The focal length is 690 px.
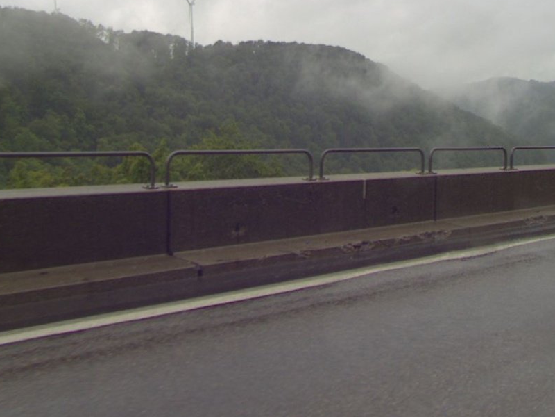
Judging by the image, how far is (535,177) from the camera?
42.7 feet

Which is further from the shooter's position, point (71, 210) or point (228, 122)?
point (228, 122)

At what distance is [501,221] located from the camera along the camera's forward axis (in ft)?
36.5

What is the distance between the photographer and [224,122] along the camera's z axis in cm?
4703

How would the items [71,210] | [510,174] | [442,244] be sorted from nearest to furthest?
[71,210], [442,244], [510,174]

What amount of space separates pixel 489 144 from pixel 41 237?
26.9 feet

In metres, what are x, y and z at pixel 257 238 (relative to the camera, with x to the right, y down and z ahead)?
(-0.26, 0.34, 8.61)

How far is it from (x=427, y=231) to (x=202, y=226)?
357cm

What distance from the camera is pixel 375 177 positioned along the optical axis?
9.98 meters

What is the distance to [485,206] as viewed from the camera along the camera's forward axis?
11971 mm

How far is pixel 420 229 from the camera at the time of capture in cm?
996

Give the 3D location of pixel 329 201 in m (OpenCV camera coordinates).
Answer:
(0.69, -0.10, 9.38)

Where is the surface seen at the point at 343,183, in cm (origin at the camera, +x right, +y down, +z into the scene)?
(90, -33, 953)

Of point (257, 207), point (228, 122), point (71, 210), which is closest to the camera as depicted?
point (71, 210)

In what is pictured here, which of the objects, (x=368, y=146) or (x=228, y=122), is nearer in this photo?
(x=368, y=146)

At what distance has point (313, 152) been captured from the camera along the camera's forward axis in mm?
9384

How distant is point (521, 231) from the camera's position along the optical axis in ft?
34.9

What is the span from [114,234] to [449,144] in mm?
6350

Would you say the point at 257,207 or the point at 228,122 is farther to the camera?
the point at 228,122

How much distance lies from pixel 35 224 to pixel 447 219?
6670 millimetres

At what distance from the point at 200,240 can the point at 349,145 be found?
2.85 metres

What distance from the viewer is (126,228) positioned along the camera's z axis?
7.37 metres

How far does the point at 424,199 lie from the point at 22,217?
6280mm
